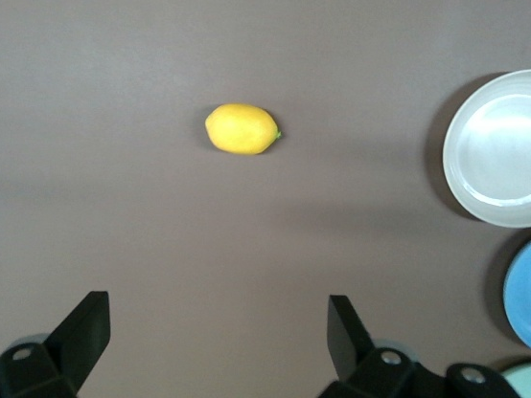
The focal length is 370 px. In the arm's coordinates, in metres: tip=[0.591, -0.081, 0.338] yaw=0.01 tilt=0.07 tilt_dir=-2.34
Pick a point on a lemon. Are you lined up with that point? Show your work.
Lemon: pixel (242, 129)
Where the gripper would land: (247, 183)
Error right in the image ≈ -0.002 m
Error up in the image ≈ 0.075 m
Image right, in the arm's axes = (cos(yaw), sin(yaw)) = (cos(0.01), sin(0.01)) = (1.000, 0.010)
Image up, in the arm's axes = (-sin(yaw), cos(yaw)) = (-0.010, 1.000)
Move = error right × image right + error up × image up = -0.002 × (1.000, 0.010) + 0.075 × (-0.010, 1.000) = (-0.003, 0.075) m
New position = tip + move = (0.591, -0.081) + (-0.003, 0.075) = (0.588, -0.006) m
Length of the move = √((-0.003)² + 0.075²) = 0.075 m
Lined up (within 0.02 m)? 0.075 ≥ 0.02, so no
